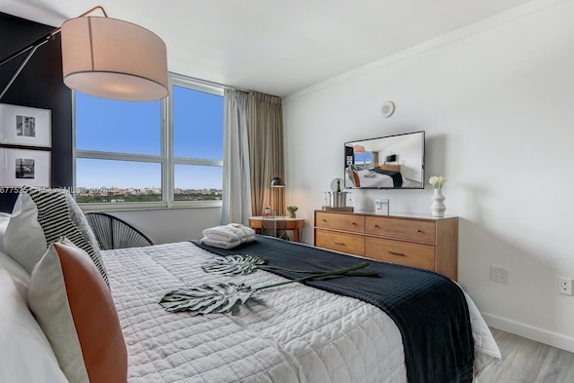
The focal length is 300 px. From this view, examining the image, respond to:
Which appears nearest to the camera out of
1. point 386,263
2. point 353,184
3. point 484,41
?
point 386,263

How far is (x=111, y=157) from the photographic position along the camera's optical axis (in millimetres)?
3479

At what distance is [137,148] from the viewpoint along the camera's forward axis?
3.67m

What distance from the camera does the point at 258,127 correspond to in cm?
443

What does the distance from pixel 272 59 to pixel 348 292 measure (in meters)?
2.85

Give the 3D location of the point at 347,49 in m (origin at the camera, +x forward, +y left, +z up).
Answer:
(3.07, -0.63, 1.47)

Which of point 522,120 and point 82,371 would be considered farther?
point 522,120

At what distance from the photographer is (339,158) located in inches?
152

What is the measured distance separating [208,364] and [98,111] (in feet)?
11.5

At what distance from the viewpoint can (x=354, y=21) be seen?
8.44 feet

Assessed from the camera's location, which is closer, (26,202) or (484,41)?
(26,202)

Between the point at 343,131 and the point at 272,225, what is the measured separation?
1.53 m

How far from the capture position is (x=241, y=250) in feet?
7.29

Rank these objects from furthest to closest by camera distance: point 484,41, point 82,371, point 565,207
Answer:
point 484,41 > point 565,207 > point 82,371

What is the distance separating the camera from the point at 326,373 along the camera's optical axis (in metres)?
0.86

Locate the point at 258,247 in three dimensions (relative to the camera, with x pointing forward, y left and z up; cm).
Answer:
(232, 22, -43)

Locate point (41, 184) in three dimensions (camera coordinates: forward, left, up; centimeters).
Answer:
(279, 224, 6)

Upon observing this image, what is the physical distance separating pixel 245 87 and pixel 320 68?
3.86ft

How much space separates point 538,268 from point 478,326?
4.22 ft

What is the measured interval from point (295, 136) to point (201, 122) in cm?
136

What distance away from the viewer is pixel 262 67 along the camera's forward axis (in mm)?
3561

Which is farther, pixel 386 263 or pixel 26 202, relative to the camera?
pixel 386 263

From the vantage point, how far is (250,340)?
0.91 m
